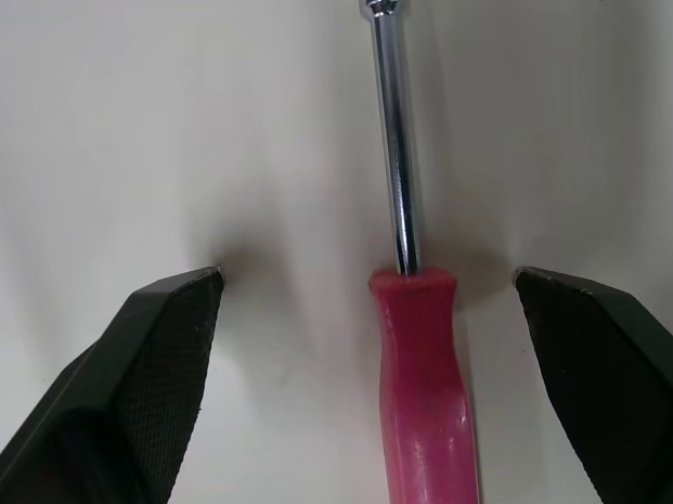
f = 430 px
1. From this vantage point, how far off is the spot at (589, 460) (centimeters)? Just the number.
7.4
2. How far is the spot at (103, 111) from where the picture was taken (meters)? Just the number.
0.095
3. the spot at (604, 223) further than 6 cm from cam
Yes.
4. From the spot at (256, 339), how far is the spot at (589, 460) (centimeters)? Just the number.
7.0
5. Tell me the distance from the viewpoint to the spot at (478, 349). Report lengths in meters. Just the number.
0.102
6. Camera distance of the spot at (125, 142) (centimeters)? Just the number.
9.6
